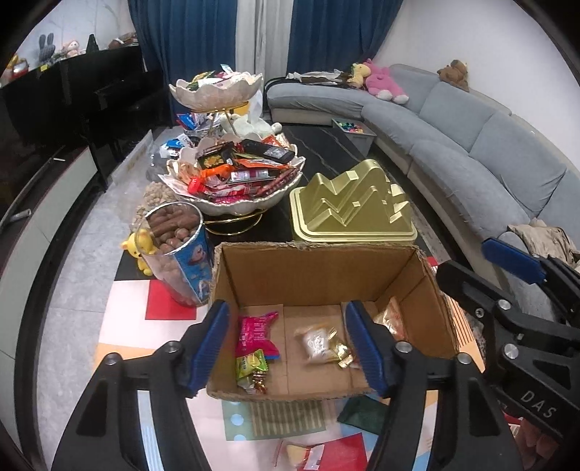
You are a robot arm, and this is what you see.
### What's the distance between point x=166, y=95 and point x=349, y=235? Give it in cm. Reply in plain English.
The distance from point x=166, y=95 to point x=349, y=235 is 245.0 cm.

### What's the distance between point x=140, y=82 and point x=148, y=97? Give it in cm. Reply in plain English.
The distance from point x=140, y=82 to point x=148, y=97 is 17.8 cm.

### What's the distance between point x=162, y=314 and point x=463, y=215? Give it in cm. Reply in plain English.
The distance from point x=162, y=314 to point x=463, y=215 is 107.9 cm.

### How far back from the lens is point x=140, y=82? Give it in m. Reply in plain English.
Point x=140, y=82 is at a depth of 1.192 m.

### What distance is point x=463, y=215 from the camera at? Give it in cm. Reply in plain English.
Point x=463, y=215 is at a depth of 73.2 cm.

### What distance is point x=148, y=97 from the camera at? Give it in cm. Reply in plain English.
Point x=148, y=97 lies at roughly 132.8 cm from the camera.

